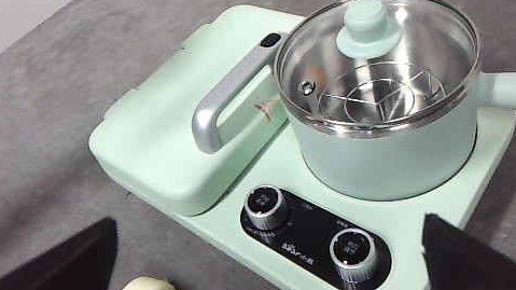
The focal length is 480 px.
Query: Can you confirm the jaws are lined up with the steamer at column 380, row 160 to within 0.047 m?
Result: No
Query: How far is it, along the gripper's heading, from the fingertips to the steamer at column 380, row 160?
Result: The steamer at column 380, row 160 is 211 mm ahead.
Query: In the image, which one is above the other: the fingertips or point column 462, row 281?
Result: In the image, the fingertips are above point column 462, row 281.
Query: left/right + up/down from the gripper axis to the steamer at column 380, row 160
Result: Go 80 mm right and 85 mm down.
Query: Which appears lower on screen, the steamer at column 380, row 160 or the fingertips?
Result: In the image, the fingertips appear lower than the steamer at column 380, row 160.
